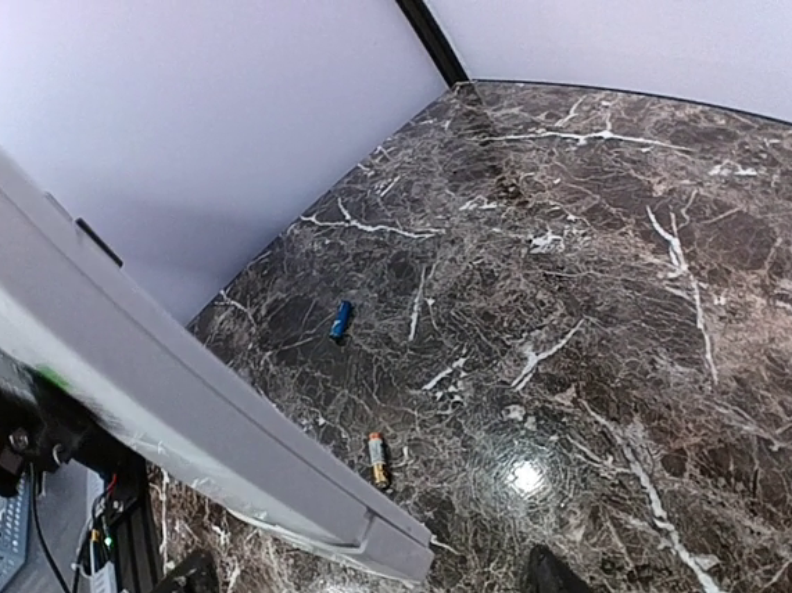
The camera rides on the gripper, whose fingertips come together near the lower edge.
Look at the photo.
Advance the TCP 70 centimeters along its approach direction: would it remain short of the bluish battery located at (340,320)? no
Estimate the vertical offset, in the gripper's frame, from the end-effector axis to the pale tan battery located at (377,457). down by 13.5 centimeters
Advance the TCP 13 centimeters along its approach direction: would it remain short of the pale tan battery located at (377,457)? yes
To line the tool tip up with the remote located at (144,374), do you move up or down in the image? up
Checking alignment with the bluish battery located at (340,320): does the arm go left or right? left
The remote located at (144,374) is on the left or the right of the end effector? left
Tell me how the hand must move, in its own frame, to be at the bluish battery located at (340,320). left by 2.7 centimeters; down by 9.8 centimeters; forward by 35.6 centimeters
